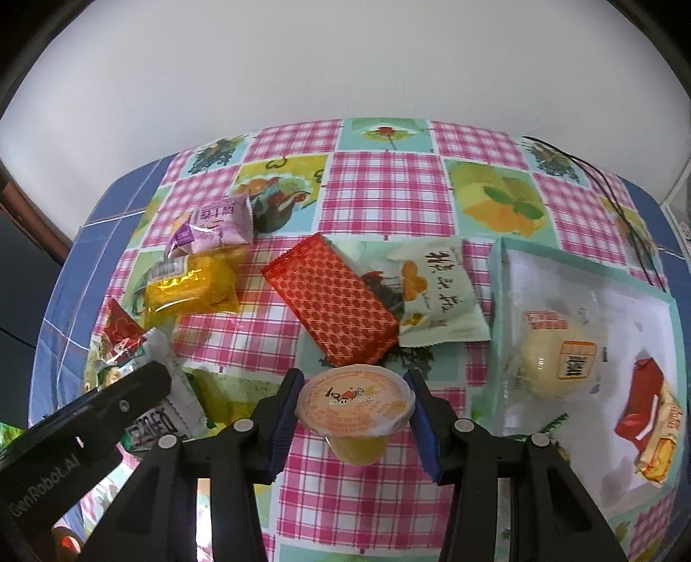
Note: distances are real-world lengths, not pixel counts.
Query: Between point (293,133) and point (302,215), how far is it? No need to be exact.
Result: Approximately 16 centimetres
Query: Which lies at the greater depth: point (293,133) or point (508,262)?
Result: Point (293,133)
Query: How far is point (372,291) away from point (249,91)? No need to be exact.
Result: Approximately 34 centimetres
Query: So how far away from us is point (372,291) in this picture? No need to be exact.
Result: Approximately 20 centimetres
